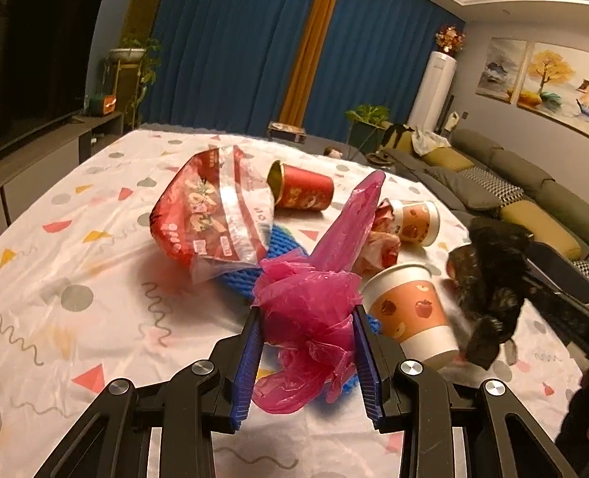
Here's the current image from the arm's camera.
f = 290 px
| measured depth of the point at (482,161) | 2.2 meters |
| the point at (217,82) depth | 2.7 meters |
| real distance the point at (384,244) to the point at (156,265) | 0.2 meters |
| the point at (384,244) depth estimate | 0.3 meters |
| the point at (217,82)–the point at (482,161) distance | 2.8 meters |
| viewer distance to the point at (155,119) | 2.8 meters |
